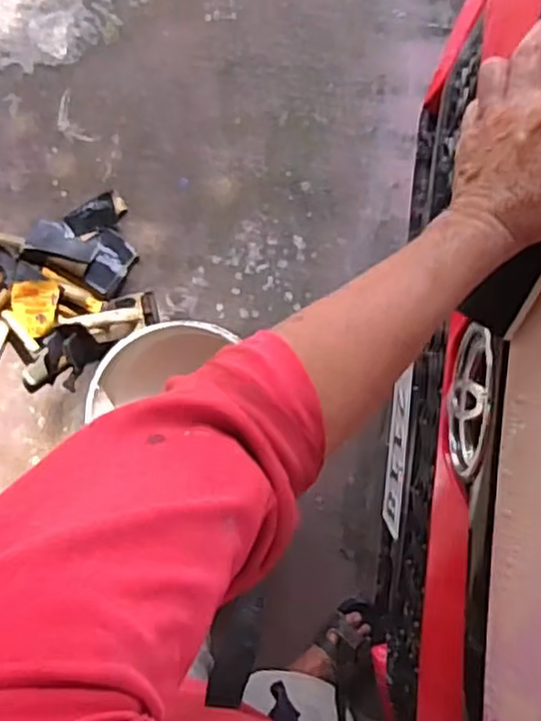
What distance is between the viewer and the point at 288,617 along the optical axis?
142.2 cm

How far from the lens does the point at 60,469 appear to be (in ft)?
1.107

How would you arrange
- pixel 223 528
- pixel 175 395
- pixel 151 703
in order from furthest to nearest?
pixel 175 395, pixel 223 528, pixel 151 703

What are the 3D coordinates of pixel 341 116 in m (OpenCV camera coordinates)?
(0.138, -0.480, 1.395)

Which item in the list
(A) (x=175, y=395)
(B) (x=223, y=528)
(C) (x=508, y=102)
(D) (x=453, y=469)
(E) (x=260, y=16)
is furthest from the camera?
(E) (x=260, y=16)

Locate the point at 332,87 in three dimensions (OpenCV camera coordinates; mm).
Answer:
(120, -538, 1396)

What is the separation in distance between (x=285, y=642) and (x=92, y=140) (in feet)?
3.559

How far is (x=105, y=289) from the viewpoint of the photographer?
1393mm

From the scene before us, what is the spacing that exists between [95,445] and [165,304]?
1.077 meters

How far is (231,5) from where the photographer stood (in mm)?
1401

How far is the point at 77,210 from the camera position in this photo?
1.426 metres

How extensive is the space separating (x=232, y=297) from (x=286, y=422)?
3.370 feet

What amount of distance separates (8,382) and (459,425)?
1.070 metres

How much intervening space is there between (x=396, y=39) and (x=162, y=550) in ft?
4.357

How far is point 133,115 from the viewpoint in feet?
4.713

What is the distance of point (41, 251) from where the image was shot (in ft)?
4.590

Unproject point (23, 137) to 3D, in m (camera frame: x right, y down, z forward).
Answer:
(-0.509, -0.458, 1.425)

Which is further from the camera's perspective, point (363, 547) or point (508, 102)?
point (363, 547)

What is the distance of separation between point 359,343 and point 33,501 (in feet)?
0.697

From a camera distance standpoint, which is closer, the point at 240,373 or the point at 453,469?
the point at 240,373

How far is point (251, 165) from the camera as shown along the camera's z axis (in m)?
1.396

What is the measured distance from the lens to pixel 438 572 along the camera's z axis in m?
0.658

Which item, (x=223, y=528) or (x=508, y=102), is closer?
(x=223, y=528)
